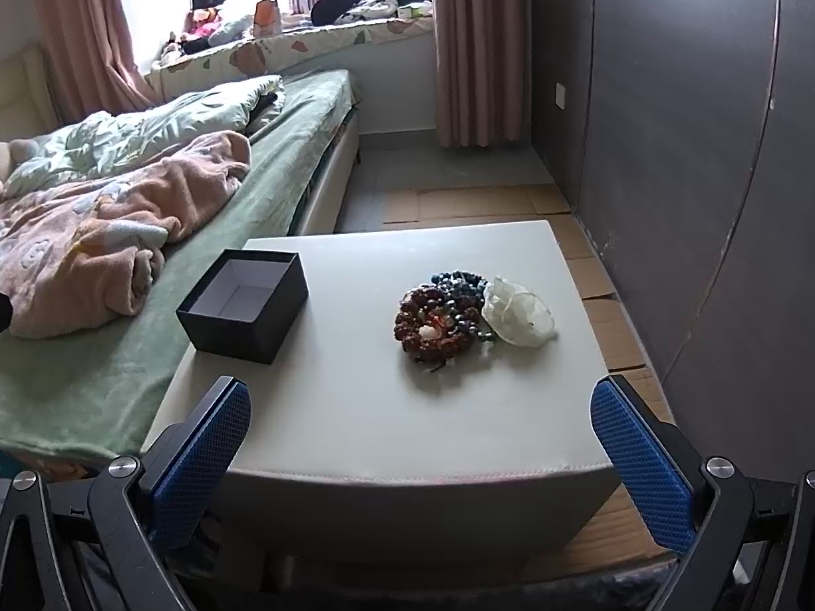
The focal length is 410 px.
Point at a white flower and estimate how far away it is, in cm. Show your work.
Pixel: (519, 315)
Endpoints: (484, 295), (553, 338)
Size in the image = √((553 - 484)² + (338 - 295)²) = 81 px
Real size ≈ 8.3 cm
Depth = focal length · real size / size in the image = 410 · 8.3 / 81 = 42.0 cm
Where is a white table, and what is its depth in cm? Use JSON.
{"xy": [347, 403], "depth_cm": 34.9}
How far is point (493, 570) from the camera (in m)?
0.542
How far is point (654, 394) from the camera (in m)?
0.776
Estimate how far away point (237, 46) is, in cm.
163.7
